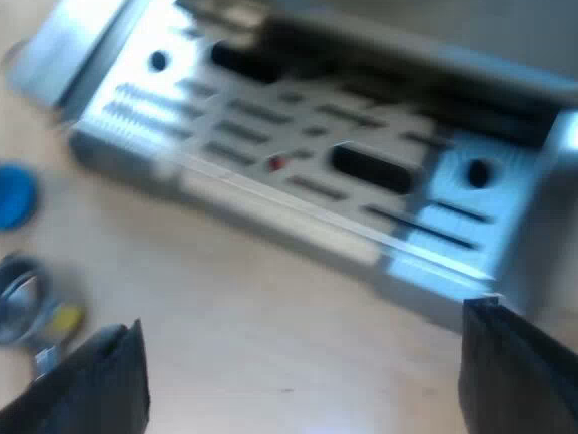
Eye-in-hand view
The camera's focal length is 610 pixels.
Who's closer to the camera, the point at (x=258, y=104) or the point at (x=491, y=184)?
The point at (x=491, y=184).
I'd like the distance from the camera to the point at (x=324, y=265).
39.7 cm.
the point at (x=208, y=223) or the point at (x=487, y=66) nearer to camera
The point at (x=487, y=66).
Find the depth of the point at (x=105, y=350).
9.6 cm.
